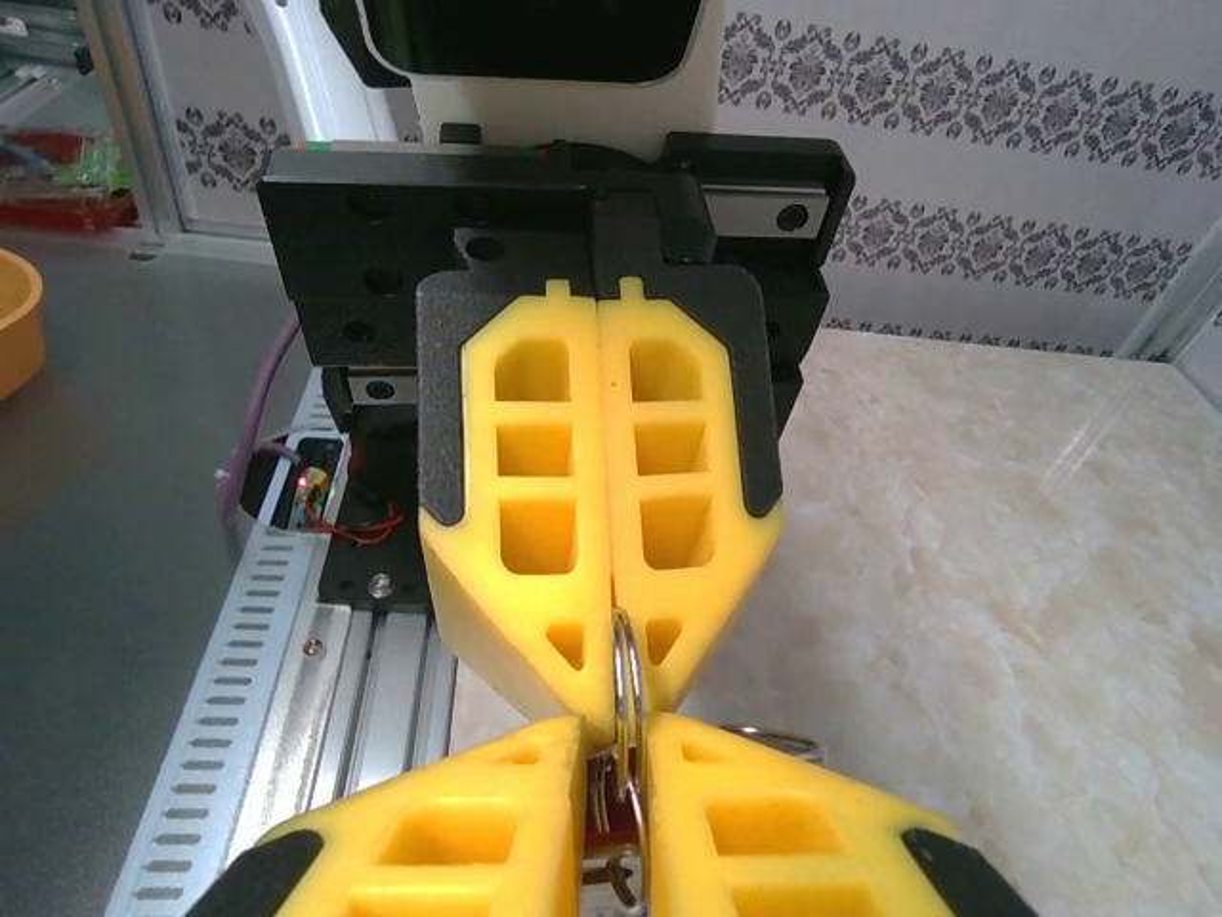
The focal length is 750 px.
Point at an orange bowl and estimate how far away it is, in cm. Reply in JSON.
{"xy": [16, 316], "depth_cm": 46.2}
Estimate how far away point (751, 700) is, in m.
0.420
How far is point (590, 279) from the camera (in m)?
0.118
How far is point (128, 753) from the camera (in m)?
0.347
